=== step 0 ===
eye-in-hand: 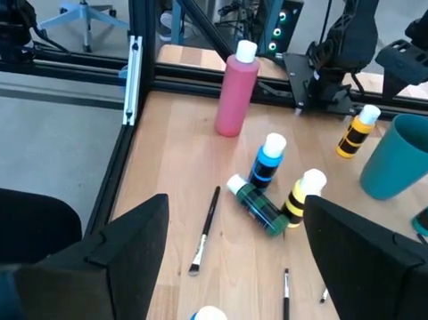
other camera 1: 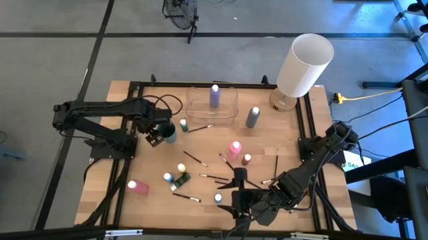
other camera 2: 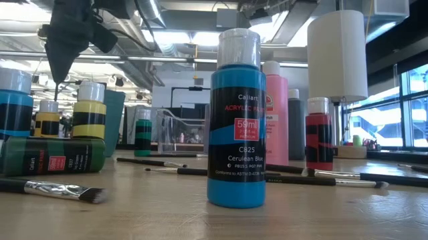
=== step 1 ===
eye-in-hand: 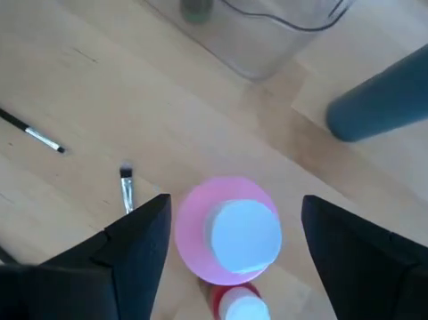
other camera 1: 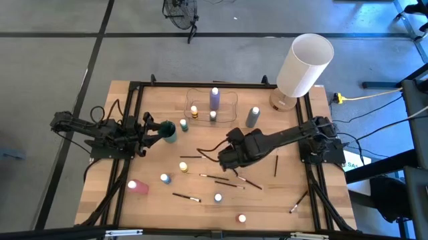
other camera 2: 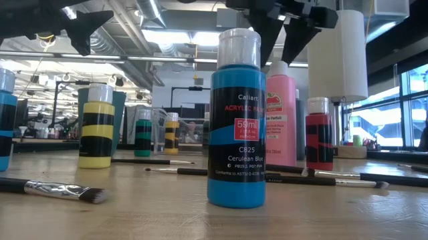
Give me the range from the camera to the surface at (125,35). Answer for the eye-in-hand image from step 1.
0.276 meters

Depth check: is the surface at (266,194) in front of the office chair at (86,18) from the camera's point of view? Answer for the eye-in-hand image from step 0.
yes

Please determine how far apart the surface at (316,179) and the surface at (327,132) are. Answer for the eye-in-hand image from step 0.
0.254 meters

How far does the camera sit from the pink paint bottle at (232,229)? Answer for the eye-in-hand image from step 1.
0.104 meters

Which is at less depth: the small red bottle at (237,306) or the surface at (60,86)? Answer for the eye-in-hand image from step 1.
the small red bottle at (237,306)

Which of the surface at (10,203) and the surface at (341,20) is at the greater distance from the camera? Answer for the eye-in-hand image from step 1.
the surface at (341,20)

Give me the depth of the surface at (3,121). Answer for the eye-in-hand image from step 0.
1.556 meters

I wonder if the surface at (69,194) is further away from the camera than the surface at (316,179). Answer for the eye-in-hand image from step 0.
yes

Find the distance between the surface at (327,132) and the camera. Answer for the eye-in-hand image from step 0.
0.565 meters

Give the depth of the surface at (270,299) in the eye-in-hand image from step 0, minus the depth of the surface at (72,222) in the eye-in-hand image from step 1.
0.098 meters

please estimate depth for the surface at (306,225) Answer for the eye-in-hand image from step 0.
0.107 meters

